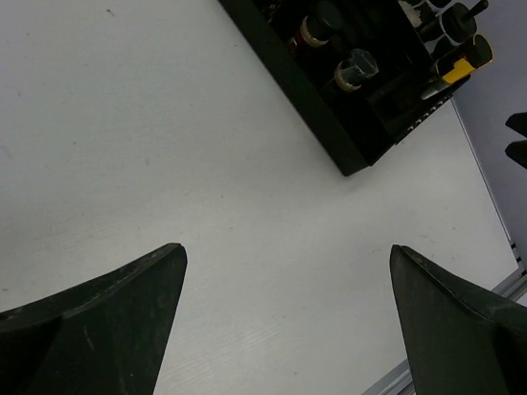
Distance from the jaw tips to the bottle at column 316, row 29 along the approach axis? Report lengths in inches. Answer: I'd say 14.9 inches.
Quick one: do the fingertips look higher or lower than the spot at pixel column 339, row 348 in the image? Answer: In the image, the fingertips appear higher than the spot at pixel column 339, row 348.
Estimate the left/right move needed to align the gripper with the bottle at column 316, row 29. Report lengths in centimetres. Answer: 2.4 centimetres to the right.
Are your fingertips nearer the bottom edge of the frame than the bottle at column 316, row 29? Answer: Yes.
